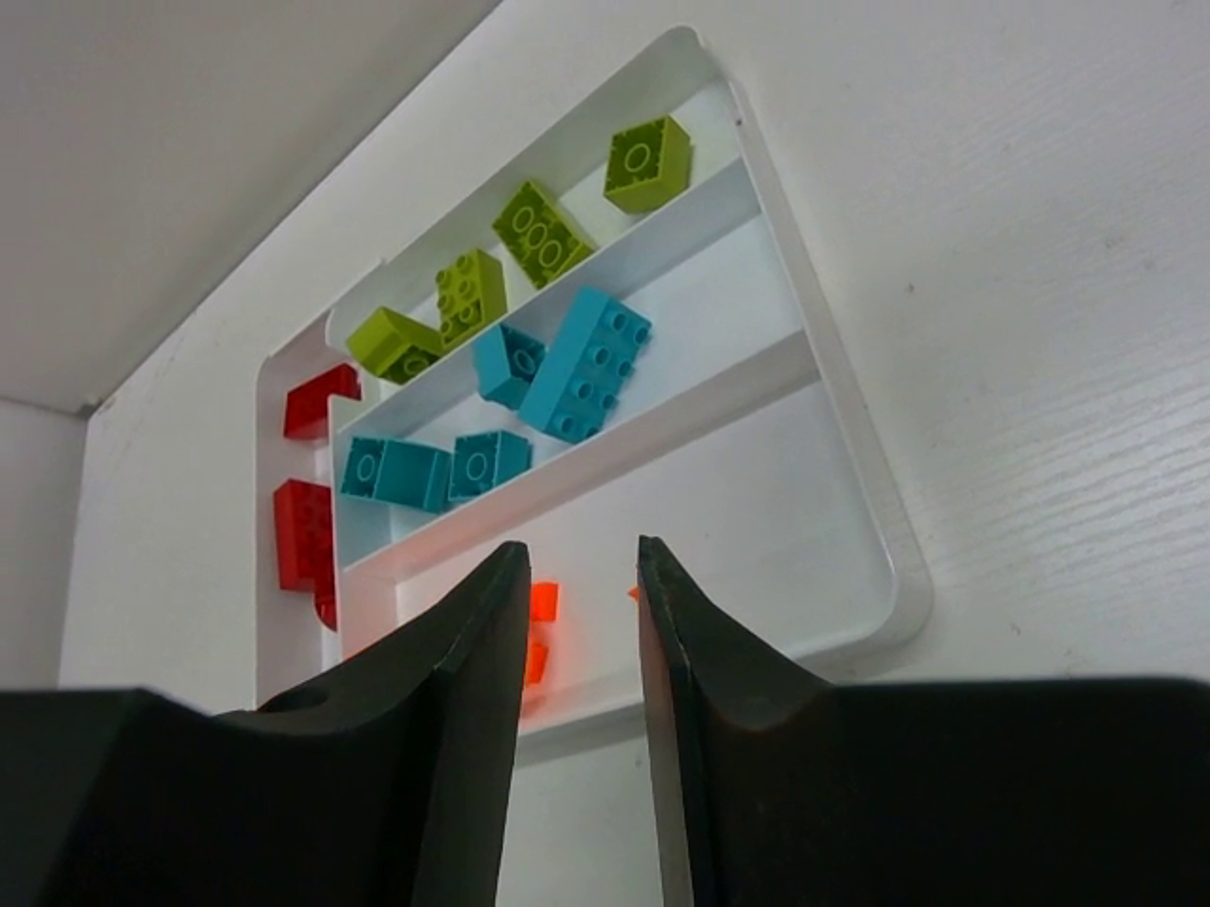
closer: the green bricks near (543, 231) or the teal bricks near (588, 361):
the teal bricks
Euclidean the tray near (757, 492)–the teal bricks near (588, 361):
3 inches
